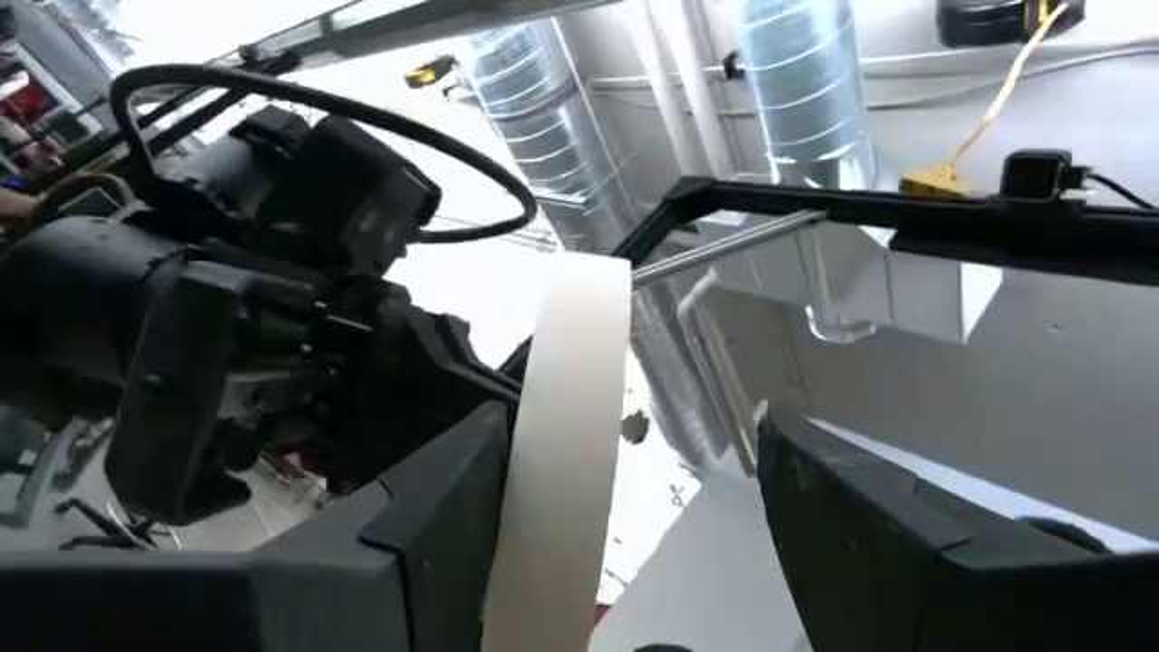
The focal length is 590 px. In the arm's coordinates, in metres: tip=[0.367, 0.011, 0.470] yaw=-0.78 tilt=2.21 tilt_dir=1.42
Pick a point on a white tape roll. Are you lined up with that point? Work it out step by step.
White tape roll: at (551, 451)
Spot straight below the gripper: (578, 509)
Gap right in the picture ≈ -0.010 m
Gap up in the picture ≈ -0.004 m
Picture right, in the arm's axes = (cos(yaw), sin(yaw)) = (cos(-0.78), sin(-0.78)) = (0.711, -0.703)
Picture up, in the arm's axes = (-sin(yaw), cos(yaw)) = (0.703, 0.711)
Move = gap right · picture right + gap up · picture up = -0.010 · (0.711, -0.703) + (-0.004) · (0.703, 0.711) = (-0.010, 0.004) m
Target = tip + move = (0.367, 0.011) + (-0.010, 0.004) = (0.357, 0.015) m
Distance to move = √((-0.010)² + 0.004²) = 0.011 m
Lined up (within 0.02 m)? 0.011 < 0.02, so yes
